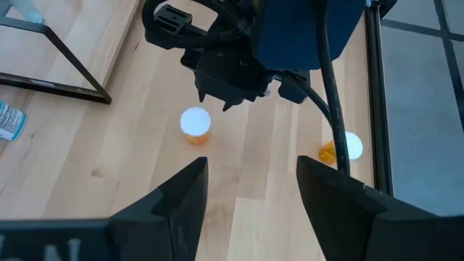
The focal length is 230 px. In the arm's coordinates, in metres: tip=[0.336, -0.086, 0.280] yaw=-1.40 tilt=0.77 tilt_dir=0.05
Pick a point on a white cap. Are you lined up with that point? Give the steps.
White cap: at (196, 118)
Spot straight below the gripper: (218, 210)
Gap right in the image ~ -0.041 m
Gap up in the image ~ 0.126 m
Image right, in the arm's axes = (cos(yaw), sin(yaw)) = (cos(-1.40), sin(-1.40)) = (0.170, -0.985)
Image up, in the arm's axes = (-sin(yaw), cos(yaw)) = (0.985, 0.170)
Move = gap right * image right + gap up * image up = -0.041 * (0.170, -0.985) + 0.126 * (0.985, 0.170) = (0.117, 0.062) m
Goal = tip + move = (0.336, -0.086) + (0.117, 0.062) = (0.453, -0.024) m
Distance to move = sqrt(0.117**2 + 0.062**2) = 0.132 m
Lined up (within 0.02 m)? 0.132 >= 0.02, so no
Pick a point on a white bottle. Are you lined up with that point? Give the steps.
White bottle: at (13, 119)
Spot straight below the gripper: (218, 210)
Gap right in the image ~ -0.326 m
Gap up in the image ~ 0.127 m
Image right, in the arm's axes = (cos(yaw), sin(yaw)) = (cos(-1.40), sin(-1.40)) = (0.170, -0.985)
Image up, in the arm's axes = (-sin(yaw), cos(yaw)) = (0.985, 0.170)
Move = gap right * image right + gap up * image up = -0.326 * (0.170, -0.985) + 0.127 * (0.985, 0.170) = (0.070, 0.343) m
Goal = tip + move = (0.336, -0.086) + (0.070, 0.343) = (0.406, 0.257) m
Distance to move = sqrt(0.070**2 + 0.343**2) = 0.350 m
Lined up (within 0.02 m)? 0.350 >= 0.02, so no
